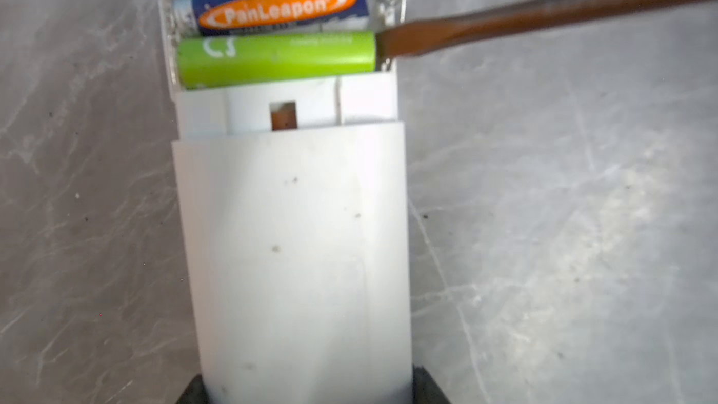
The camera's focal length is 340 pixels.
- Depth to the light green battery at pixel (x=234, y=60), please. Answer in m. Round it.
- around 0.07 metres
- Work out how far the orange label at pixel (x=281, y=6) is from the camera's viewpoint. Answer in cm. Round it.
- around 7 centimetres
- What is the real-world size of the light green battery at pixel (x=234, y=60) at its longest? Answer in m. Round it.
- around 0.04 metres
